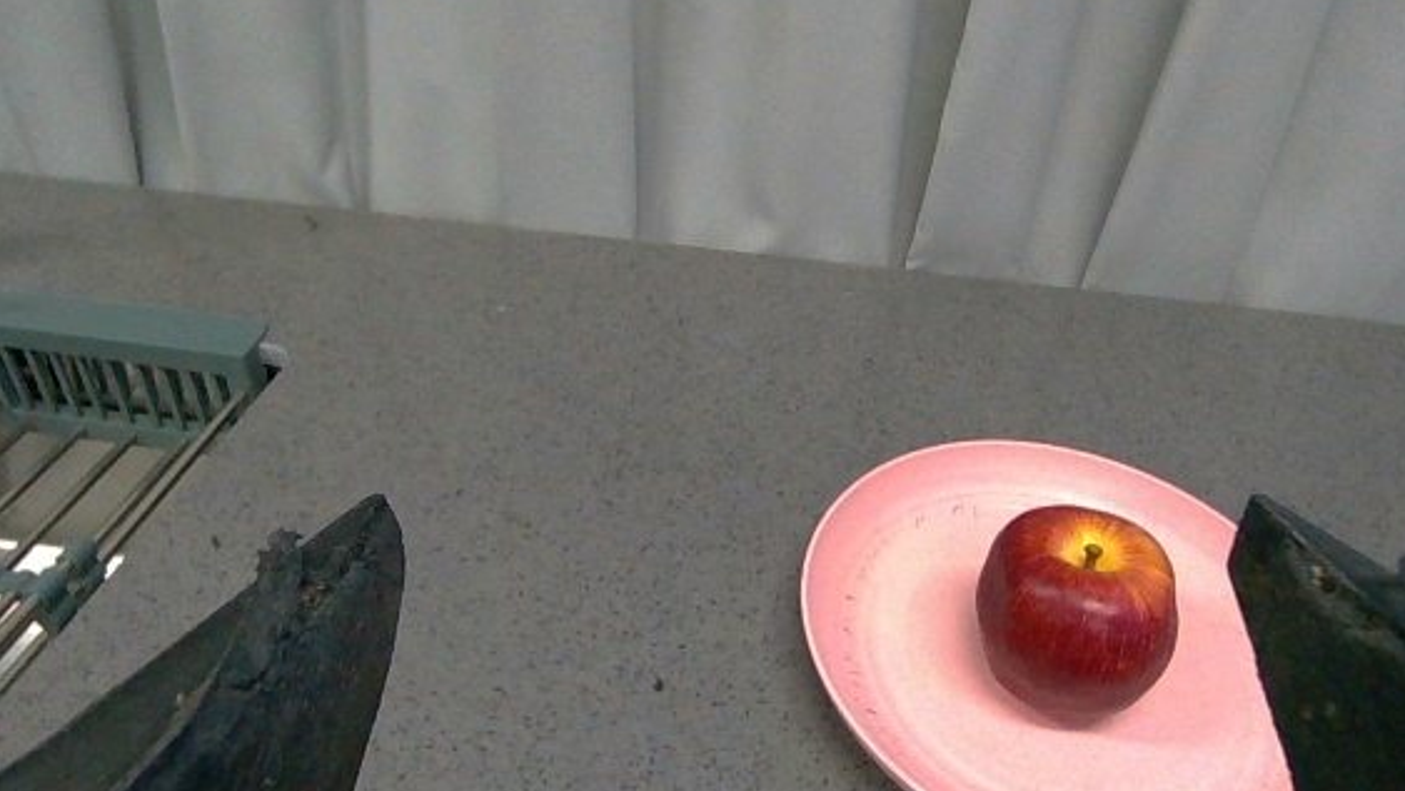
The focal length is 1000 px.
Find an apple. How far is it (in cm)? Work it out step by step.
Pixel: (1074, 582)
Opposite edges: (1076, 507), (1076, 722)
Size in the image = 722 − 507 = 215 px
Physical size ≈ 8.3 cm
Distance from the camera = focal length × physical size ÷ size in the image = 1000 × 8.3 ÷ 215 = 38.6 cm
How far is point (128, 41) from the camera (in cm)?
73.4
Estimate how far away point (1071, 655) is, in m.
0.37
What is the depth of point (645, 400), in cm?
57.9
